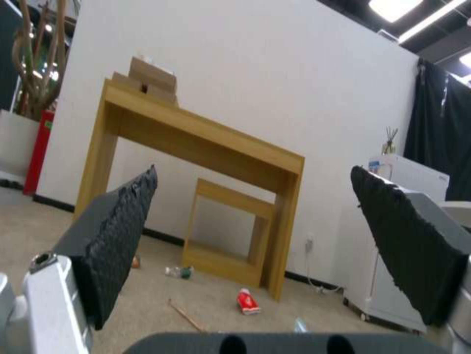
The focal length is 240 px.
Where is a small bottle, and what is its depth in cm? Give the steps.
Pixel: (175, 272)
Endpoints: (165, 272), (193, 272)
Size in the image = 193 − 165 = 28 px
Real size ≈ 16.1 cm
Distance from the camera = focal length × real size ÷ size in the image = 240 × 16.1 ÷ 28 = 138.0 cm
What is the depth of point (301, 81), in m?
2.256
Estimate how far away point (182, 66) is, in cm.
205.2
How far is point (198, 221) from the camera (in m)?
2.072
